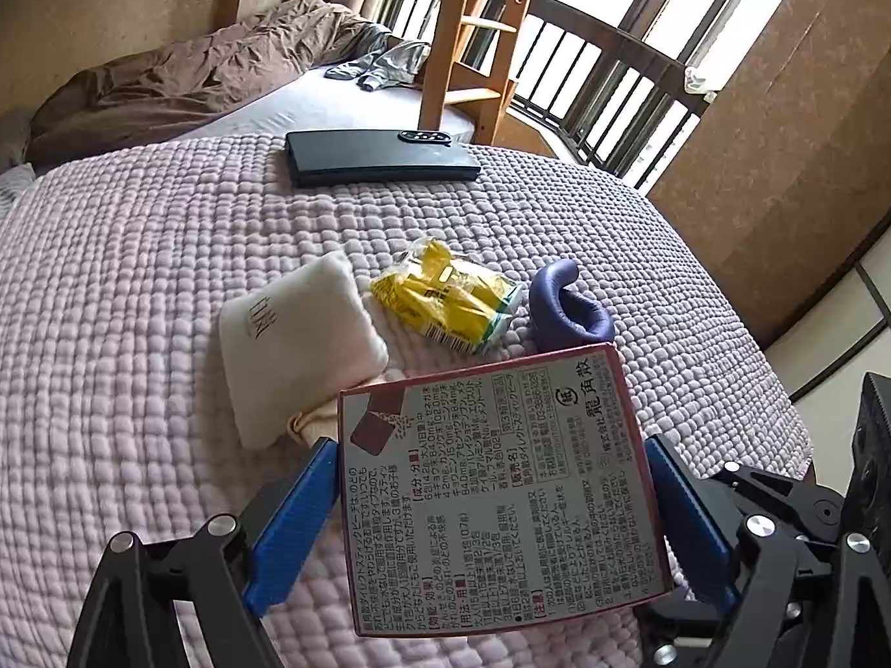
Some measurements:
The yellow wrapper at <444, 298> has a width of 7.1cm.
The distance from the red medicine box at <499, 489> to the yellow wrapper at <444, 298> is 12.9cm.
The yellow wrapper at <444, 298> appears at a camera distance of 21.0cm.
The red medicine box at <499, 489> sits 10.0cm from the camera.
